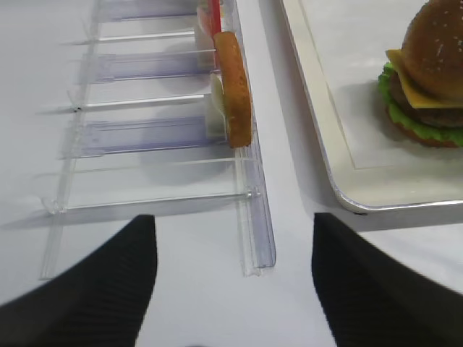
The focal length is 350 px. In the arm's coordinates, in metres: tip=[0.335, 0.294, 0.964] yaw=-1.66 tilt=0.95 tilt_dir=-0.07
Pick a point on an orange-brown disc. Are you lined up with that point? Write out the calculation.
Orange-brown disc: at (233, 91)
Where the gripper would land if lowered vertically: (240, 323)
Gap right in the picture ≈ -0.002 m
Gap up in the picture ≈ 0.152 m
Picture right, in the arm's axes = (cos(yaw), sin(yaw)) = (cos(-1.66), sin(-1.66)) = (-0.089, -0.996)
Picture up, in the arm's axes = (-sin(yaw), cos(yaw)) = (0.996, -0.089)
Move = gap right * picture right + gap up * picture up = -0.002 * (-0.089, -0.996) + 0.152 * (0.996, -0.089) = (0.152, -0.012) m
New position = tip + move = (0.335, 0.294) + (0.152, -0.012) = (0.487, 0.282) m
Distance to move = sqrt(0.152^2 + (-0.012)^2) = 0.152 m
Lined up (within 0.02 m)? 0.152 >= 0.02, so no
